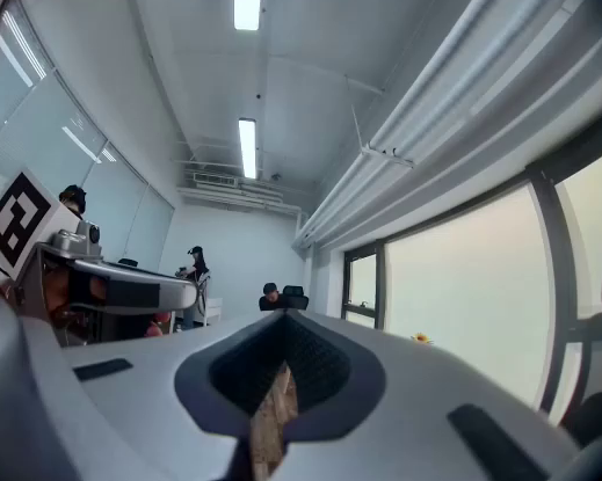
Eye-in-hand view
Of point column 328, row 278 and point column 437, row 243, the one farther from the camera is point column 328, row 278.
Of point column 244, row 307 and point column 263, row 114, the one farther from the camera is point column 244, row 307.
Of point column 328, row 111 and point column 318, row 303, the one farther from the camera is point column 318, row 303.
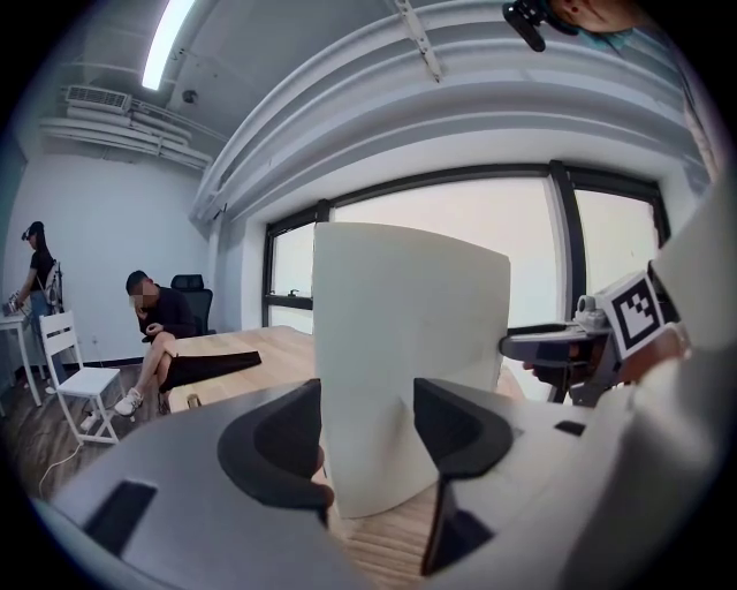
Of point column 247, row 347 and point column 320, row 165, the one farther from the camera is point column 320, row 165.
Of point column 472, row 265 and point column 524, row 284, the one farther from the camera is point column 524, row 284.
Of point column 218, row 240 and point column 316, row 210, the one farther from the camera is point column 218, row 240.
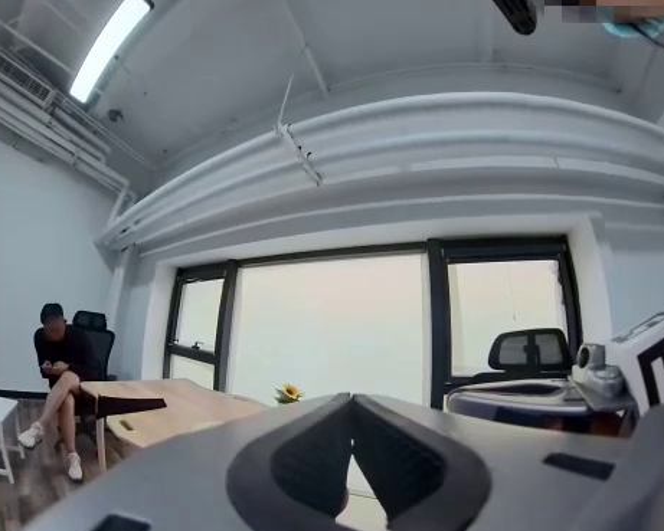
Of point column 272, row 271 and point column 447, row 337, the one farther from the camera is point column 272, row 271.
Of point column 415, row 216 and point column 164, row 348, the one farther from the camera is point column 164, row 348.
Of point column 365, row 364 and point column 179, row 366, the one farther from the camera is point column 179, row 366.
